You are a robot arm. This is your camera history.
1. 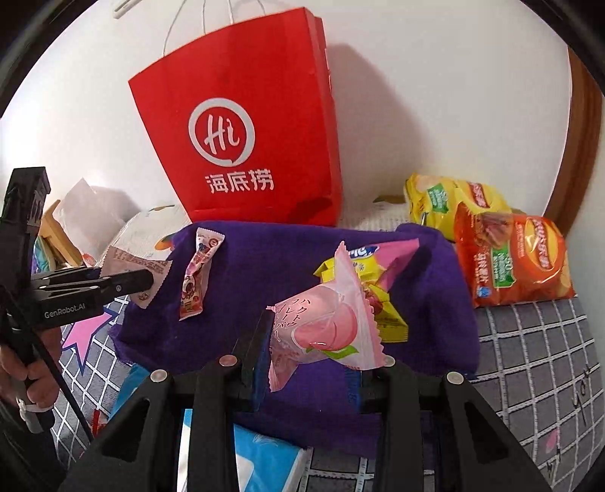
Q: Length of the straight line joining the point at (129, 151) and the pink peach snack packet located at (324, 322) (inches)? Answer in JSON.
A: {"value_in": 21.6}
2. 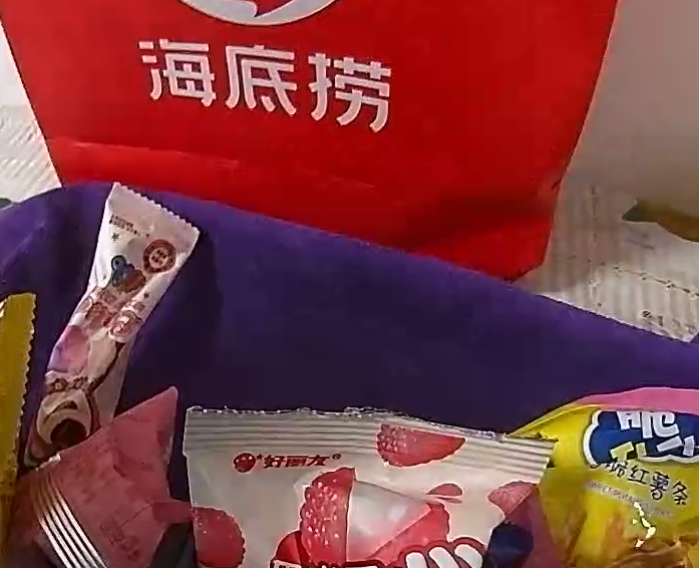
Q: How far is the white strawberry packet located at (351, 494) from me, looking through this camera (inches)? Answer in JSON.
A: {"value_in": 3.9}
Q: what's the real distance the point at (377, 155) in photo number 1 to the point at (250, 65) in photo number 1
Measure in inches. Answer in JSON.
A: {"value_in": 9.3}
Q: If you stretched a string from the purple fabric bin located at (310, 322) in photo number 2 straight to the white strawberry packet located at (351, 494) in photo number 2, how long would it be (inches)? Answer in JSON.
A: {"value_in": 5.3}
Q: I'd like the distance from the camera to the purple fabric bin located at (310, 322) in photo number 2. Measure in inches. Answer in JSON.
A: {"value_in": 9.1}
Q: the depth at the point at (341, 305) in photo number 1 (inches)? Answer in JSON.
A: {"value_in": 3.5}
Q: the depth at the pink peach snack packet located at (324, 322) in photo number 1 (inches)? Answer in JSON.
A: {"value_in": 3.5}
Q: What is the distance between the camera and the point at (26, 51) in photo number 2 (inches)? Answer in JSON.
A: {"value_in": 8.7}
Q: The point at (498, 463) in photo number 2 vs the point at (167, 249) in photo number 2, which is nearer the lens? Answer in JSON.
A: {"value": "point at (498, 463) in photo number 2"}
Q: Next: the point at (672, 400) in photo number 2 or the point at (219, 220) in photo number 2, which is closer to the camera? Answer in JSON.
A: {"value": "point at (672, 400) in photo number 2"}
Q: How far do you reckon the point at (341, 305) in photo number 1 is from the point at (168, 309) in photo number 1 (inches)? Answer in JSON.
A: {"value_in": 9.6}
